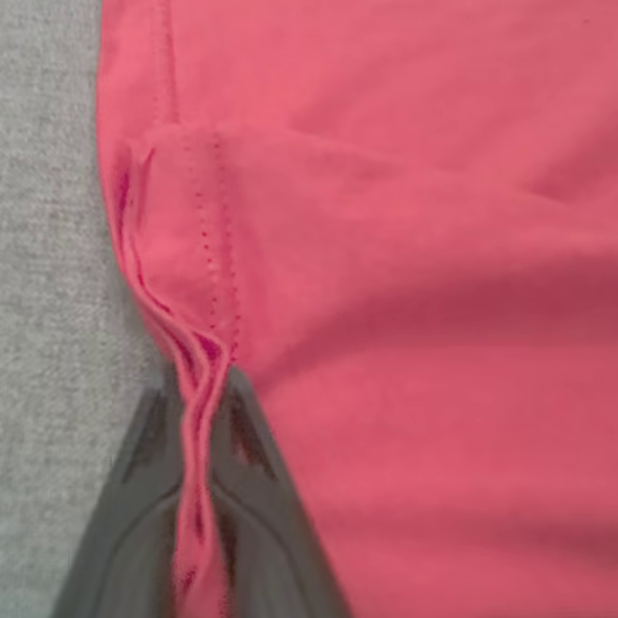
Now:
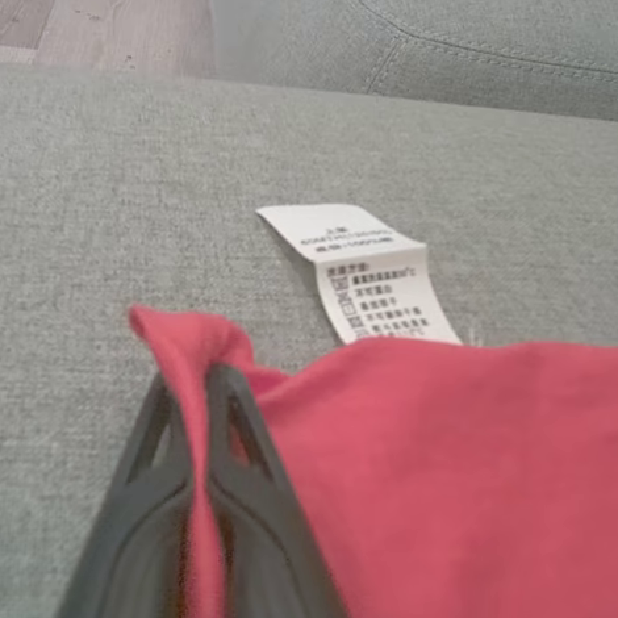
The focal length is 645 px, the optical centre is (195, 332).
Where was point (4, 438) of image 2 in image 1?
out of view
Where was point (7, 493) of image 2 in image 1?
out of view
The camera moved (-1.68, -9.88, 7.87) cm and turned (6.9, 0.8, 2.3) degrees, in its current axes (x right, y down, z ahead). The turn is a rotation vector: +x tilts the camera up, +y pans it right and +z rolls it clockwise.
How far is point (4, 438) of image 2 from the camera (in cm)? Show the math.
Same point in image 1: out of view, so can't triangulate
Estimated depth ≈ 10.5 cm
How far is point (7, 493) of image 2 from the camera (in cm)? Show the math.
Same point in image 1: out of view, so can't triangulate
Estimated depth ≈ 9.8 cm
